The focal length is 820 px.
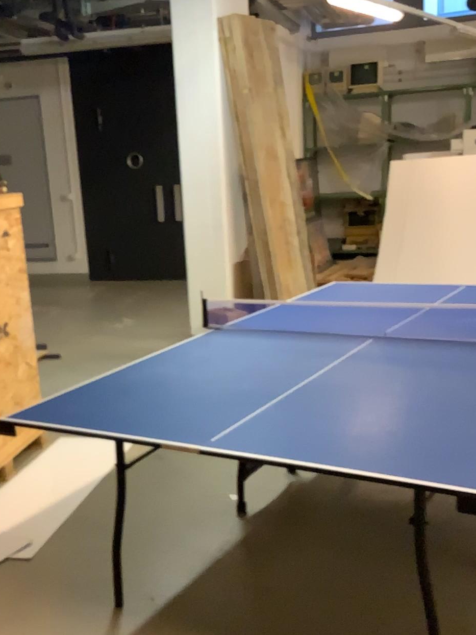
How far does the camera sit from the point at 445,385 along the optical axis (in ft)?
8.56

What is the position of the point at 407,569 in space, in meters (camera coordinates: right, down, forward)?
(0.61, 0.91, 2.98)

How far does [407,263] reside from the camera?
5.08 metres

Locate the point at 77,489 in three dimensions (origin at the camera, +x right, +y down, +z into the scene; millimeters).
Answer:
(-751, 806, 3798)

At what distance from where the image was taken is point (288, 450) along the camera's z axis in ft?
6.90

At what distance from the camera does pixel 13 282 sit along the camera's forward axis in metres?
4.14

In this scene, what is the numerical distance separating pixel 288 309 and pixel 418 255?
1636 mm

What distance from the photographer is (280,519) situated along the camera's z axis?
3.44 meters

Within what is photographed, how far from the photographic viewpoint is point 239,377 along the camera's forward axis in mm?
2804

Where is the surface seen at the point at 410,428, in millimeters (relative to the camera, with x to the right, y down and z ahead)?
(467, 299, 2245)

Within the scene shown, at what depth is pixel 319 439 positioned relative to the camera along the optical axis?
86.4 inches

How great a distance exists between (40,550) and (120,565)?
398 millimetres

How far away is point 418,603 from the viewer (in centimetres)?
265

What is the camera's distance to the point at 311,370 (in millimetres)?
2844
